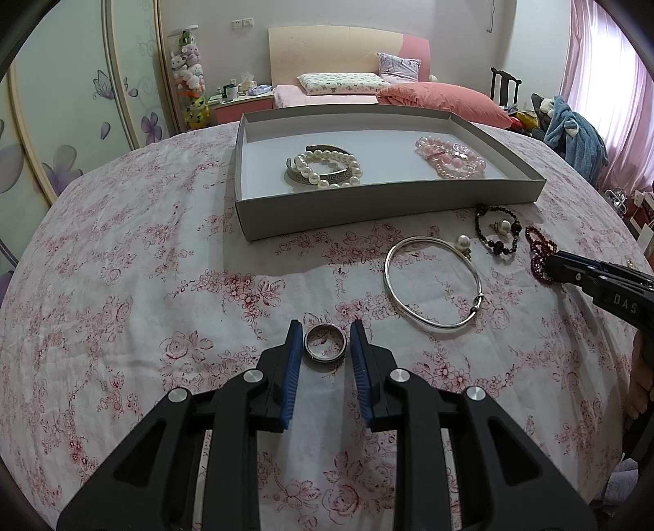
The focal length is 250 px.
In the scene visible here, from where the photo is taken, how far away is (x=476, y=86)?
77.69 inches

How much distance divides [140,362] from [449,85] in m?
1.722

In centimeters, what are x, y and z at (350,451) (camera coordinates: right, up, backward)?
(1.1, -8.4, -9.1)

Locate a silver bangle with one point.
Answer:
(433,282)

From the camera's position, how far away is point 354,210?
0.561ft

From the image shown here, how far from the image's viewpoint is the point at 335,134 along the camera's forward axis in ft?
0.953

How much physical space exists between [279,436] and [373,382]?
0.057 m

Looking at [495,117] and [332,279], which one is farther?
[495,117]

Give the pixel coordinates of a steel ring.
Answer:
[325, 343]

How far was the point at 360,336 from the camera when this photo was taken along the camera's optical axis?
0.105m

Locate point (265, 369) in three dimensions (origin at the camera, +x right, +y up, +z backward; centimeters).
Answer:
(-2.2, -3.8, -8.4)

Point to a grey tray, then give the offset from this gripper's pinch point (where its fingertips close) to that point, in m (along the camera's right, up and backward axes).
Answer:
[393, 196], offset (0.047, 0.083, -0.038)

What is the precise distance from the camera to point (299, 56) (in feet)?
4.998

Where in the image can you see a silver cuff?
(325, 170)

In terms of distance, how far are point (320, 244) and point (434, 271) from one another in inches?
3.12

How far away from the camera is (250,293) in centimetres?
14.4

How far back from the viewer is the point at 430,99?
979 mm

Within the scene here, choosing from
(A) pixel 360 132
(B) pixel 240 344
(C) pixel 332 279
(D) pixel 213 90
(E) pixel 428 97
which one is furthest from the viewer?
(D) pixel 213 90

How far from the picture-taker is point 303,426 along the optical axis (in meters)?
0.098

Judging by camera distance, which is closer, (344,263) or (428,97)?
(344,263)

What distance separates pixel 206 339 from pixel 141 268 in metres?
0.089
